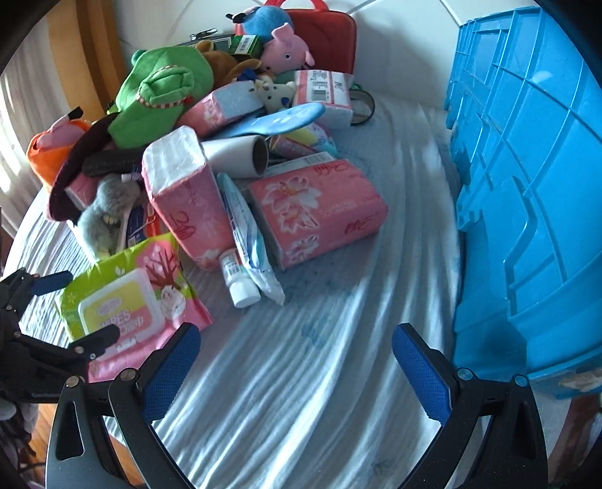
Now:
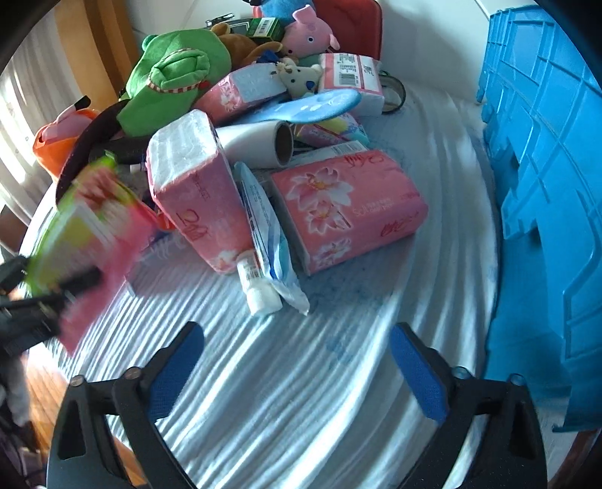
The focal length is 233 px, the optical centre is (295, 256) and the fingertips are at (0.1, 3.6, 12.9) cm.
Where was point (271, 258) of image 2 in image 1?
[250, 251]
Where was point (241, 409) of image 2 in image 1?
[227, 394]
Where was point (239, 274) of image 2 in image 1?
[222, 270]
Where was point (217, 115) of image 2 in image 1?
[201, 130]
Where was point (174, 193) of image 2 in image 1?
[169, 197]
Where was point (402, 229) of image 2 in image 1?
[364, 227]
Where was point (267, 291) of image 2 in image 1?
[247, 284]
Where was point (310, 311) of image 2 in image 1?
[285, 302]
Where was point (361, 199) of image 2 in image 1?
[327, 202]
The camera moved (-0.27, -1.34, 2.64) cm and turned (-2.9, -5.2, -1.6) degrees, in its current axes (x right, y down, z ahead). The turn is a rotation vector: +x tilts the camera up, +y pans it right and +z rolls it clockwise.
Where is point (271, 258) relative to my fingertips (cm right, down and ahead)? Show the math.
Match in image 1: (250, 251)
Lens distortion: small
With the camera's turn undone = (250, 251) rotated by (2.9, 5.2, 1.6) degrees = (272, 238)
Parallax in y = 238 − 258 = -20 px
Pixels from centre = 238 − 256 = -18 px
Depth = (focal length × move down − pixels from centre × move ahead) / parallax = (233 × (-1.34) − (-18) × 2.64) / (-20) = (-312.22 − (-47.52)) / (-20) = -264.7 / (-20) = 13.2 cm
Right of the camera = (x − centre x) × depth / focal length = (271 − 295) × 13.2 / 233 = -1.4 cm
Down from the camera = (y − centre y) × depth / focal length = (258 − 256) × 13.2 / 233 = 0.1 cm
Offset = (right, down, depth) − fingertips = (-1.4, 0.1, 13.2) − (0.1, 3.6, 12.9) = (-1.5, -3.5, 0.3) cm
Would the fingertips close on that exact spot? no
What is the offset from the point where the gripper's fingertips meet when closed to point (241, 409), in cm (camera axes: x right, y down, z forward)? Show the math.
Match in image 1: (227, 394)
Lens distortion: too large to triangulate
Estimated depth ≈ 14.8 cm
Right of the camera ≈ -4.2 cm
Down from the camera ≈ 11.9 cm
Offset = (right, down, depth) − fingertips = (-4.2, 11.9, 14.8) − (0.1, 3.6, 12.9) = (-4.3, 8.3, 1.9) cm
Would the fingertips close on that exact spot? no
